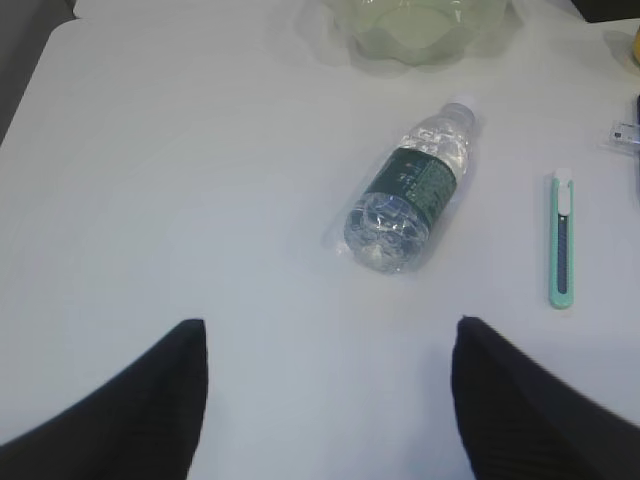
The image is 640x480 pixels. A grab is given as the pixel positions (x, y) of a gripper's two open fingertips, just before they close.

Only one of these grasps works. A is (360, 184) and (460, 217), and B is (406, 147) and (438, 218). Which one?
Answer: A

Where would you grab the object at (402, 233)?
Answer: [[384, 156], [471, 190]]

